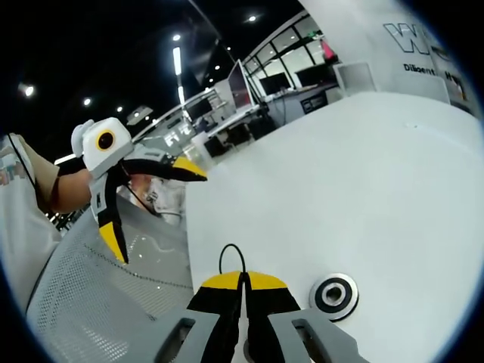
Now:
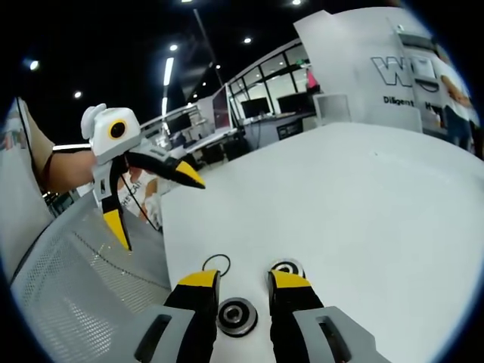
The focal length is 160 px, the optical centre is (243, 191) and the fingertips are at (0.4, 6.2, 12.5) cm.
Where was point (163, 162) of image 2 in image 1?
[159, 162]
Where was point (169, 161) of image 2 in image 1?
[165, 160]
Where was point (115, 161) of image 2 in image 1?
[110, 172]
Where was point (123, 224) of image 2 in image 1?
[119, 236]
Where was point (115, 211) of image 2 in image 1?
[109, 224]
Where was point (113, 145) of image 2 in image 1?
[104, 157]
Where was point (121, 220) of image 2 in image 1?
[116, 232]
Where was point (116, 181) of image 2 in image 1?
[114, 191]
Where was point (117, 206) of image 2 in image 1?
[113, 217]
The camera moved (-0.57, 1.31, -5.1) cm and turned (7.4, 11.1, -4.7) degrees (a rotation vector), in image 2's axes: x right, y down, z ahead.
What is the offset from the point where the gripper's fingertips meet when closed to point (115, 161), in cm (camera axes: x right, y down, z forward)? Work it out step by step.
Match in image 1: (110, 172)
Lens distortion: significant, but it mostly cancels in the depth
With the camera's turn undone = (110, 172) rotated by (-7.4, -11.1, 4.7) degrees = (51, 177)
Disparity in x = 51 - 115 = -64 px
Pixels from centre = 51 - 243 = -192 px
Depth = (focal length · move right - pixels from centre · move ahead) / disparity = (160 · (-0.57) - (-192) · (-5.1)) / (-64) = (-91.2 - 979.2) / (-64) = -1070.4 / (-64) = 16.7 cm
Right of the camera ≈ -17.9 cm
Down from the camera ≈ -4.2 cm
From the fingertips = (right, down, depth) - fingertips = (-17.9, -4.2, 16.7) - (0.4, 6.2, 12.5) = (-18.3, -10.4, 4.2) cm
Between the fingers? no
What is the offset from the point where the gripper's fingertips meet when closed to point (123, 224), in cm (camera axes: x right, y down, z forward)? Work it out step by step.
Match in image 1: (119, 236)
Lens distortion: too large to triangulate
Estimated depth ≈ 13.4 cm
Right of the camera ≈ -12.9 cm
Down from the camera ≈ 3.5 cm
From the fingertips = (right, down, depth) - fingertips = (-12.9, 3.5, 13.4) - (0.4, 6.2, 12.5) = (-13.3, -2.7, 0.9) cm
Between the fingers? no
